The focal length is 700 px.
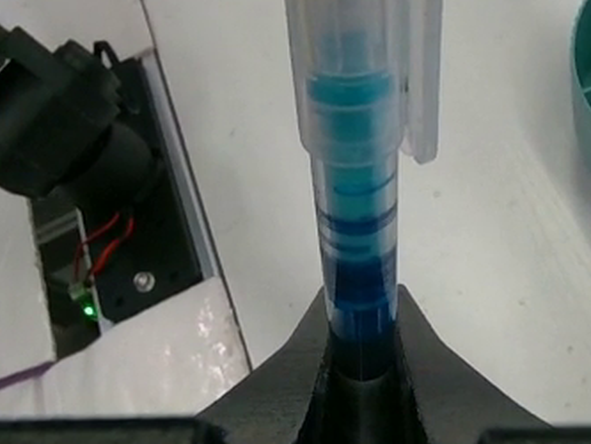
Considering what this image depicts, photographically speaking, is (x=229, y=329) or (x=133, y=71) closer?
(x=229, y=329)

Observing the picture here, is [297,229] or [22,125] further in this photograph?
[297,229]

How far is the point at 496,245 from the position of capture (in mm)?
404

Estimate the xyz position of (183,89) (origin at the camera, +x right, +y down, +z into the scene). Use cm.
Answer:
(-8.3, -9.9, 53.2)

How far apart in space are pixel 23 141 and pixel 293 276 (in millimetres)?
173

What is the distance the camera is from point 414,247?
422mm

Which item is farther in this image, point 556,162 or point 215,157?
point 215,157

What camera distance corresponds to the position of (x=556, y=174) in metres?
0.405

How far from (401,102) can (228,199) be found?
1.336 feet

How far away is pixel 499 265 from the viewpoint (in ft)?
1.309

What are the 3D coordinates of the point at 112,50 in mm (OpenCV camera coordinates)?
(-141, -134, 556)

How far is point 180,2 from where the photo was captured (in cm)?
56.6

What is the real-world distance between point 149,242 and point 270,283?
0.089m

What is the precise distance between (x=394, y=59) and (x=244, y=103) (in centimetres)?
44.0

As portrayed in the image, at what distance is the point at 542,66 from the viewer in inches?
17.07

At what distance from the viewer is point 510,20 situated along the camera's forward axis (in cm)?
45.4

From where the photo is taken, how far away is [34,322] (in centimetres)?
49.7

